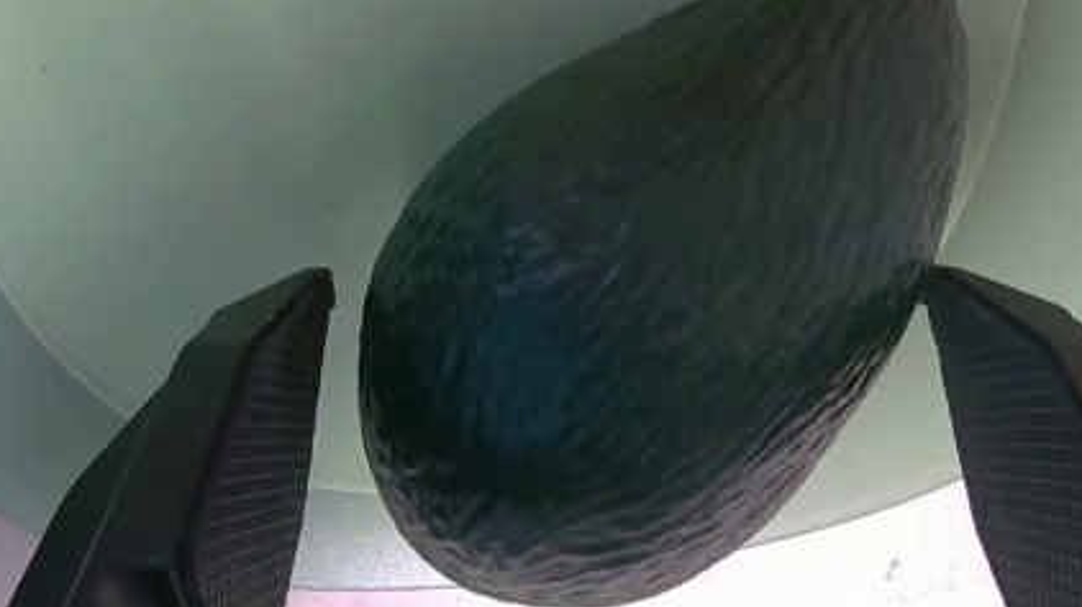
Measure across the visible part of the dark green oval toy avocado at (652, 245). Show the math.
True span ~ 5.6 cm
Opposite edges: (480, 124), (865, 396)
Span in the image = sqrt((865 - 480)**2 + (396 - 124)**2) = 471 px
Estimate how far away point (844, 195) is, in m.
0.109
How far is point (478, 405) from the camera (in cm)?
10.4
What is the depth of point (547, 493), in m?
0.103
